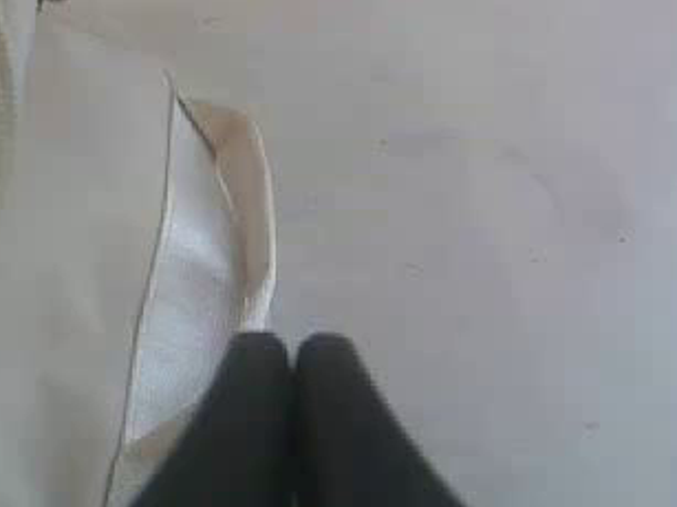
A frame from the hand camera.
| distance camera to the point at (495, 62) | 45.8 centimeters |
| distance camera to the point at (503, 448) | 31.0 centimeters |
| measured depth of the point at (329, 289) | 35.7 centimeters |
| the point at (170, 228)–the point at (495, 62) distance | 20.4 centimeters |
| nearest to cam (the point at (331, 362)|the point at (69, 353)) | the point at (331, 362) |
| camera range to the point at (170, 228) | 30.5 centimeters |
| the point at (477, 153) distance from viewpoint | 41.1 centimeters |
